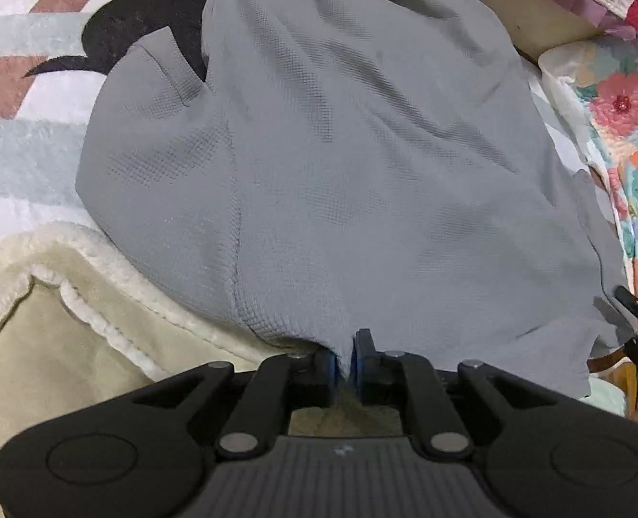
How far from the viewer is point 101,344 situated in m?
0.139

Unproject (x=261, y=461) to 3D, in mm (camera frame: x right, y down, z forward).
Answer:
(-11, 37, 58)

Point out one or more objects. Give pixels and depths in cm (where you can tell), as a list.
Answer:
- grey waffle-knit garment (338, 160): 26.5 cm
- striped blanket (10, 117)

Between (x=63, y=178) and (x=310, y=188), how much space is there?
0.584 feet

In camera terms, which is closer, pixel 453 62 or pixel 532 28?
pixel 453 62

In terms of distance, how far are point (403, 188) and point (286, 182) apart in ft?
0.315

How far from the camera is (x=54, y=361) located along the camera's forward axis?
0.121 metres

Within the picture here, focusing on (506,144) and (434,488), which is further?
(506,144)

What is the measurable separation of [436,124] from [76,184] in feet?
1.028

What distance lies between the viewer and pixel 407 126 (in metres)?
0.311

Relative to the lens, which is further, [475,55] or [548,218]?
[475,55]

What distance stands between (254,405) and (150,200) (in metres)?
0.160

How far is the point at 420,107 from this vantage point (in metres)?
0.320

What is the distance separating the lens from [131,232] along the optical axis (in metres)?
0.182

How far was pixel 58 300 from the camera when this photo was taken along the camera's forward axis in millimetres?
133

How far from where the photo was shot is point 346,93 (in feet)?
0.963

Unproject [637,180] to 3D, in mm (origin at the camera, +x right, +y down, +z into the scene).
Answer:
(659, -164, 510)

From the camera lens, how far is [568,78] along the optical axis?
495 mm
